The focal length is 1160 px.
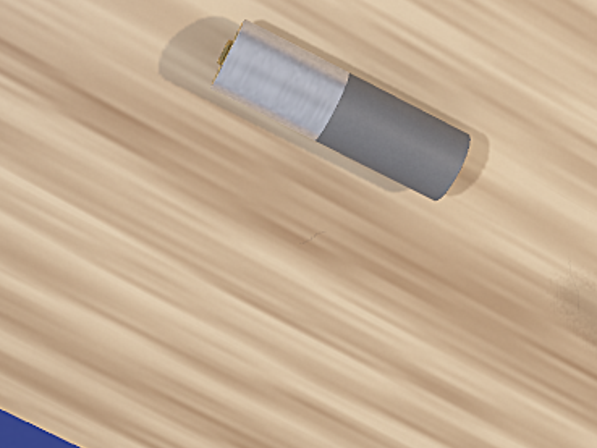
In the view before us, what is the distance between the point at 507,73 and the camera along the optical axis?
324 mm

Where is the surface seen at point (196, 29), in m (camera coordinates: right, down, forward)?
(-0.028, -0.054, 0.322)

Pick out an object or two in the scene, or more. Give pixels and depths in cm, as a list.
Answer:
- battery [340, 110]: 30.7 cm

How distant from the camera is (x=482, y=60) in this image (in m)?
0.32

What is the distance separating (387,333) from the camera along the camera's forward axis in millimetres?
351

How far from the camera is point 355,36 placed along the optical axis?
32.1cm

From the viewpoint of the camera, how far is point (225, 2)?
0.32 meters

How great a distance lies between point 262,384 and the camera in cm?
35.7

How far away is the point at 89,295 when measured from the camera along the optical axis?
349 mm

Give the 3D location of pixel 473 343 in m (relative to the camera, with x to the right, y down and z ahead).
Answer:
(0.053, 0.036, 0.352)

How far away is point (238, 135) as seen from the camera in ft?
1.09
